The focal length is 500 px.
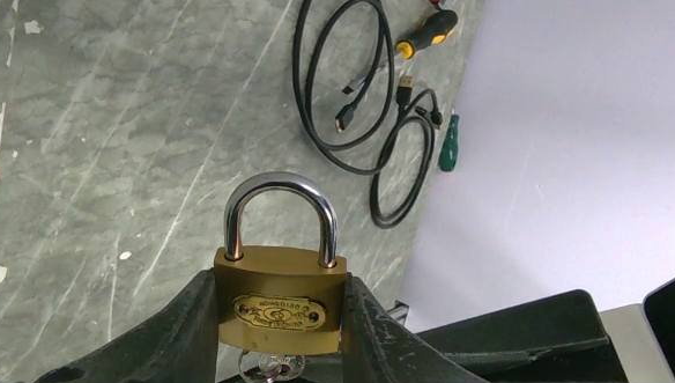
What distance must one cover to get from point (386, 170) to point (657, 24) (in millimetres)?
394

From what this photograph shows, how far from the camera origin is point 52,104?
0.805 ft

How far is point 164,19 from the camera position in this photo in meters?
0.29

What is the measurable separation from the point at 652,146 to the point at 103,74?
656mm

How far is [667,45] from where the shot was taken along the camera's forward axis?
657mm

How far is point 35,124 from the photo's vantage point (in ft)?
0.79

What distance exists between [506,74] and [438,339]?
63.7cm

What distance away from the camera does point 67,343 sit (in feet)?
0.94

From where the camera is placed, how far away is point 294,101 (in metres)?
0.41

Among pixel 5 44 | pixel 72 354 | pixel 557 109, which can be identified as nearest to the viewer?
pixel 5 44

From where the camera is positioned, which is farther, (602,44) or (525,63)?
(525,63)

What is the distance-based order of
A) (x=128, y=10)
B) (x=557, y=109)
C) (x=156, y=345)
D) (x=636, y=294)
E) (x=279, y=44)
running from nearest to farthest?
(x=156, y=345) < (x=128, y=10) < (x=279, y=44) < (x=636, y=294) < (x=557, y=109)

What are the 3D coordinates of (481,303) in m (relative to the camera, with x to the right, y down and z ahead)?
(0.217, 0.171, 0.761)

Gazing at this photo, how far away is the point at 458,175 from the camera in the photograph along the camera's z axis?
786 millimetres

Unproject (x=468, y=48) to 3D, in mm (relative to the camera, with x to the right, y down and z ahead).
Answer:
(179, -196, 712)

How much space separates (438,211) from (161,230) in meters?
0.55

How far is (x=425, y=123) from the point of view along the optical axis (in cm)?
64.7

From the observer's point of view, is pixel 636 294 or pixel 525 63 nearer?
pixel 636 294

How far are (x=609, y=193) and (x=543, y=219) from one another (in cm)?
8.7

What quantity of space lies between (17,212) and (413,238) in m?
0.58

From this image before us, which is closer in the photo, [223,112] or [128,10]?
[128,10]

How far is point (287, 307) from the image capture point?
13.6cm

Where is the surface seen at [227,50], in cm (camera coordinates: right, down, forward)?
(-7.4, -9.4, 33.6)
